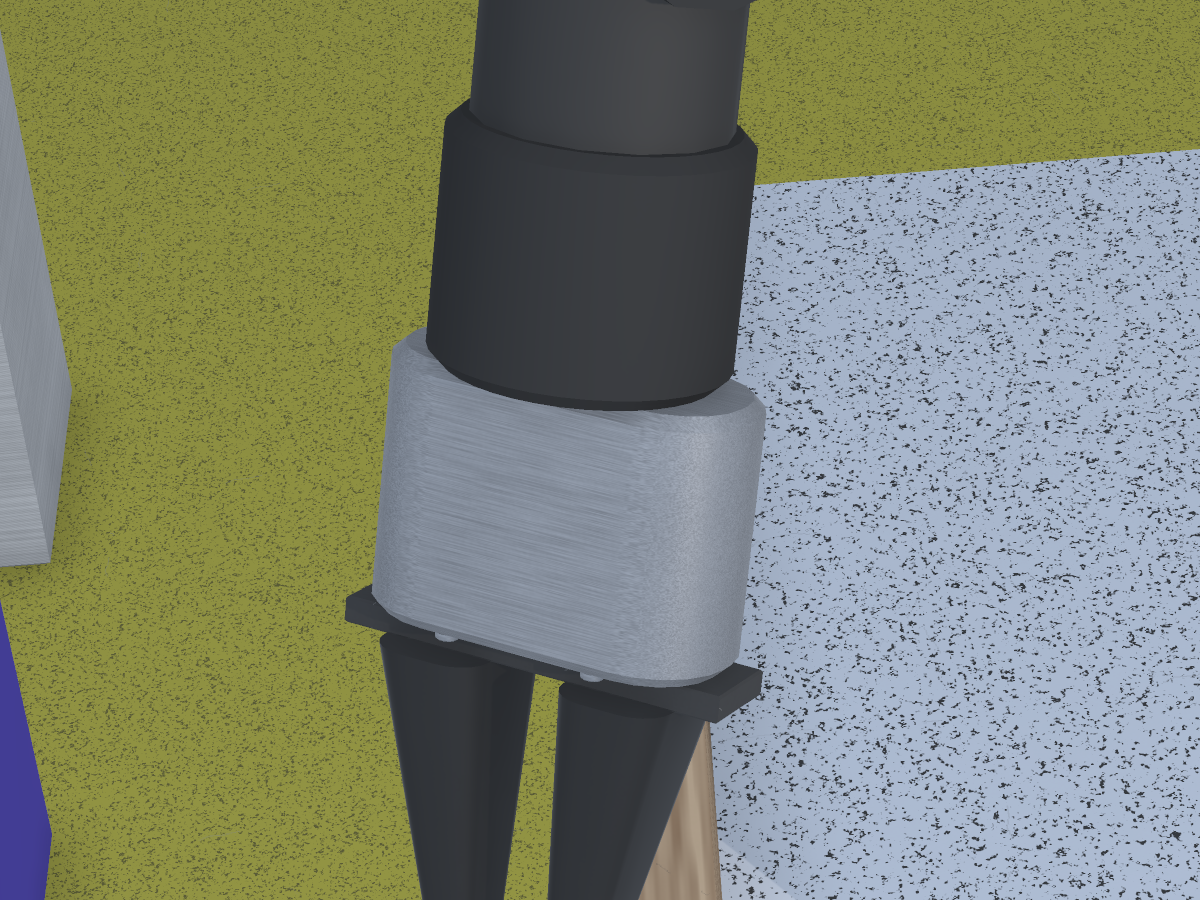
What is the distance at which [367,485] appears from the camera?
2.55 metres

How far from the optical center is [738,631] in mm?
846

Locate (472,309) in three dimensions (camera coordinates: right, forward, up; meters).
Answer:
(-0.025, 0.817, 0.028)

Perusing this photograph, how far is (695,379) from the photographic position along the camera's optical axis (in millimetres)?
822

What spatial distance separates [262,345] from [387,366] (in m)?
0.09

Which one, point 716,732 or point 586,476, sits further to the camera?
point 716,732

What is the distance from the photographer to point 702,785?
0.99m

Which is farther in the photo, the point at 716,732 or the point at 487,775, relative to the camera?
the point at 716,732

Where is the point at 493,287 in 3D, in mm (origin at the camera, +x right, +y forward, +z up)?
(-21, 813, 32)

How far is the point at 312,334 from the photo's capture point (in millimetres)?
2682

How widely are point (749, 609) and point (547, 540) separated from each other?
0.40 m

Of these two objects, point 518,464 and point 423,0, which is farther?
point 423,0

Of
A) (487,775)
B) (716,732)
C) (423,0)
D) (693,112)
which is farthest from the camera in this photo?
(423,0)

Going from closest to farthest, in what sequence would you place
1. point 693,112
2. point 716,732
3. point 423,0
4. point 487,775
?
point 693,112
point 487,775
point 716,732
point 423,0

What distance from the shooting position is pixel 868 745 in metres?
1.17

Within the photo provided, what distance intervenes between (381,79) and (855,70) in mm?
334

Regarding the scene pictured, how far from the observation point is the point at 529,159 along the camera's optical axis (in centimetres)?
80.2

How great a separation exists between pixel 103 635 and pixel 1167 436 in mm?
1280

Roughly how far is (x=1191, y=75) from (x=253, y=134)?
2.129 feet

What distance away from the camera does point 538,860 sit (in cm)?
227.6

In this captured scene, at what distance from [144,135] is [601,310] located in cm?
210.9

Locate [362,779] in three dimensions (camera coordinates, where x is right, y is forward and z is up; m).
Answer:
(-0.134, 2.340, -0.186)

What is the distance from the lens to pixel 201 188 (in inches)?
111.25
